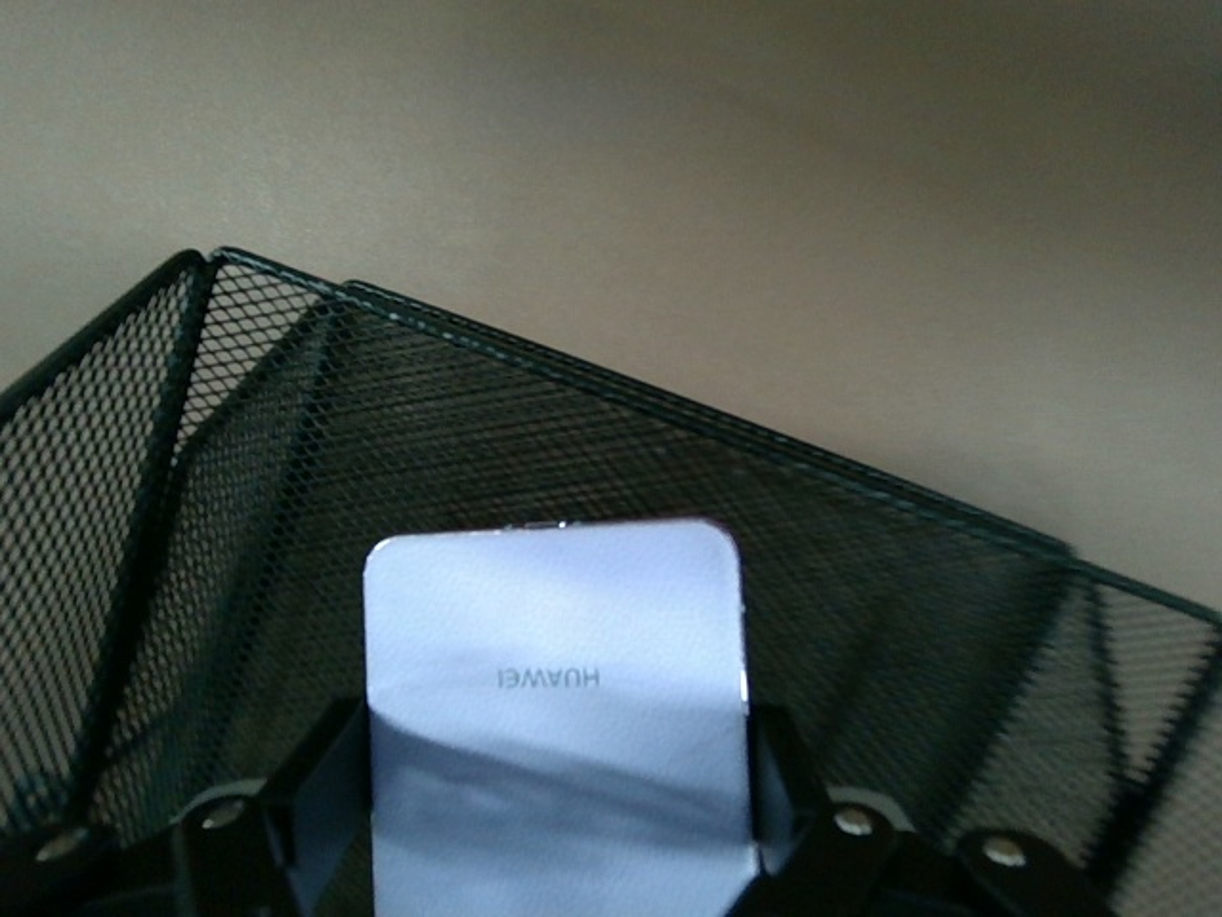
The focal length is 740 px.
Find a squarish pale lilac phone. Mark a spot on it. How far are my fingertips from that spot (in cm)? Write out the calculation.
Where the fingertips would meet: pixel (567, 730), depth ≈ 16.4 cm
Squarish pale lilac phone: pixel (552, 717), depth ≈ 14.0 cm
Ahead = object depth - fingertip depth = 14.0 - 16.4 = -2.4 cm
Right of the fingertips ≈ -0.1 cm
Down from the fingertips ≈ -1.1 cm
Total distance = √(ahead² + right² + down²) = √((-2.4)² + (-0.1)² + (-1.1)²) = 2.6 cm
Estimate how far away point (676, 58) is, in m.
0.214
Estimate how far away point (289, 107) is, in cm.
21.8
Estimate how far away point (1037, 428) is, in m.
0.225
